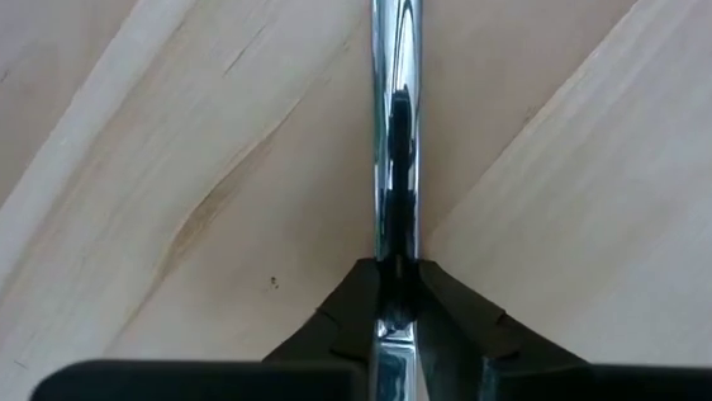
Q: From this vantage point, how far off is the point at (318, 343)?
A: approx. 0.062 m
Q: depth of the point at (84, 92)
A: approx. 0.104 m
Q: In this image, is the point at (217, 99) over 0.2 m away from the camera? True or false?
A: false
